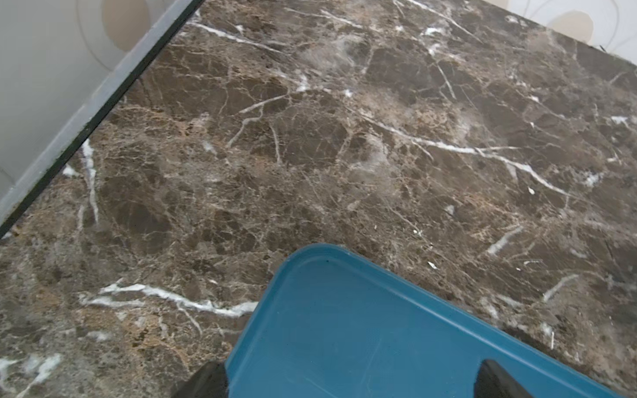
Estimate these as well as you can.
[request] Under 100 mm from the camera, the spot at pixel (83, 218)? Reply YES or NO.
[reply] NO
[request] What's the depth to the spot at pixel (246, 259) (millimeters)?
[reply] 221
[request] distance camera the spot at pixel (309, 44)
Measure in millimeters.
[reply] 304
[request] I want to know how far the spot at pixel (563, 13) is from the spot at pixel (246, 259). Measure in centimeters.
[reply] 45.5
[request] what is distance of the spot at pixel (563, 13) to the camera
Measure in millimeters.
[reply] 342
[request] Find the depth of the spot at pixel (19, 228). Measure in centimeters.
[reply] 22.6
